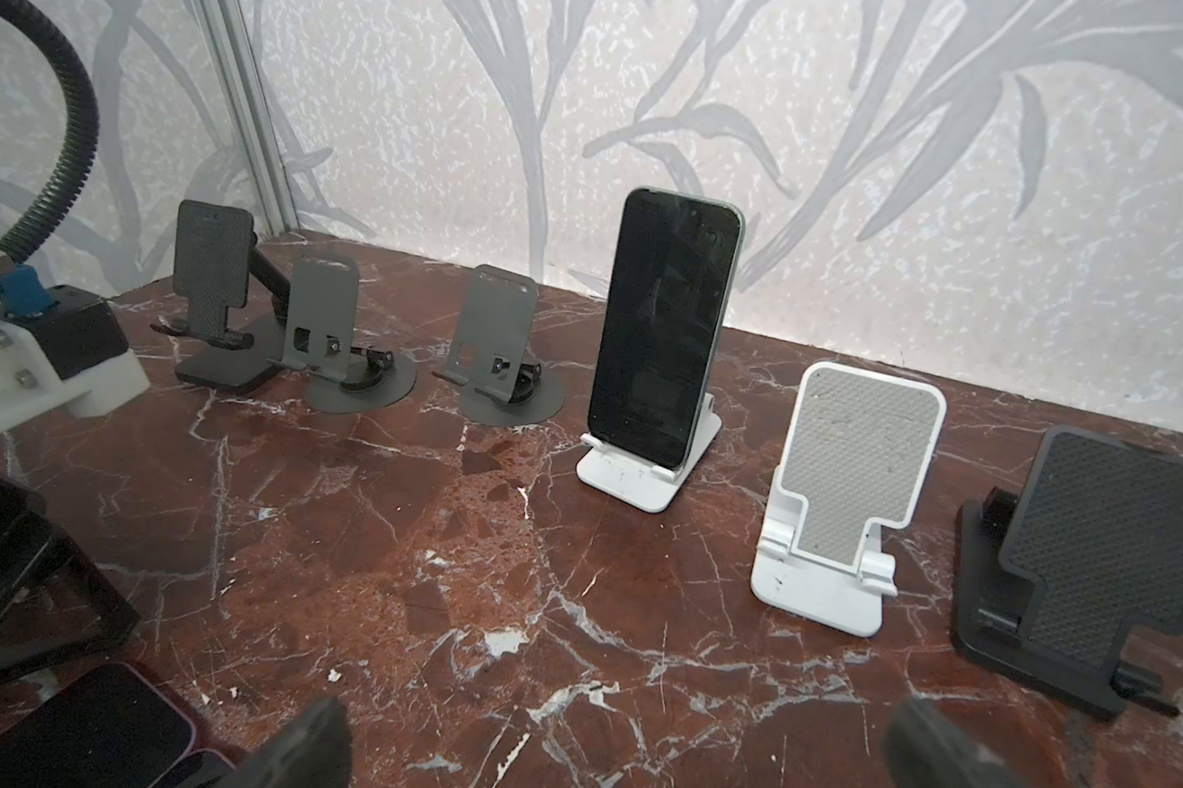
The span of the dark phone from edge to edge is 6.8 centimeters.
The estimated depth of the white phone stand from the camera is 34.6 centimeters.
